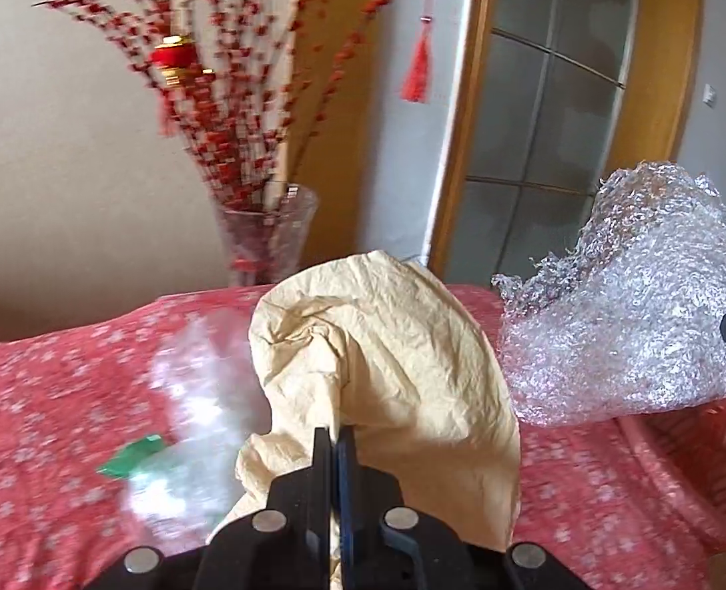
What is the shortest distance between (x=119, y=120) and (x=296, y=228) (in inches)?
17.47

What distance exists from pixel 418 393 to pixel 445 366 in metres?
0.012

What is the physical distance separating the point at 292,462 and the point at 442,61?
0.863 meters

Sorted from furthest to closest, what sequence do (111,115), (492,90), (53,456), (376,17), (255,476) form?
1. (492,90)
2. (376,17)
3. (111,115)
4. (53,456)
5. (255,476)

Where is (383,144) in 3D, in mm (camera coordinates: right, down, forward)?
(46, -318, 827)

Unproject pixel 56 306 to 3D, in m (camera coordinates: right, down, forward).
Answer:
(-0.689, 0.007, 0.739)

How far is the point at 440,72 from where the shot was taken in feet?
2.525

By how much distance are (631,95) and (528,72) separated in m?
0.508

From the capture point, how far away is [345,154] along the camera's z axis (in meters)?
0.790

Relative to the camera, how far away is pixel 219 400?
19.7 centimetres

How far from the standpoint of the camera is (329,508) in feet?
0.261

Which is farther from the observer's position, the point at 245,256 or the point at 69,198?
the point at 69,198

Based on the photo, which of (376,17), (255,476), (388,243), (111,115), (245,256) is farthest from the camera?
(388,243)

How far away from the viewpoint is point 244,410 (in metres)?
0.195

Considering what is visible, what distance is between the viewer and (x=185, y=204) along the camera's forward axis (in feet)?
2.475

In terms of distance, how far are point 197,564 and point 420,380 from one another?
0.080 metres

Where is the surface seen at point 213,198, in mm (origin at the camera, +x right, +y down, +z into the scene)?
(-178, -120, 466)

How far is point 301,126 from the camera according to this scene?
73.0 centimetres

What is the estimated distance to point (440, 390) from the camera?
4.61 inches

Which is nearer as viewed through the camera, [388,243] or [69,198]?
[69,198]

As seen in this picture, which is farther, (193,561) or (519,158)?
(519,158)

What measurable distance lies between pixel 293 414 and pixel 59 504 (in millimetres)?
180

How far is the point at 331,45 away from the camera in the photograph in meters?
0.658
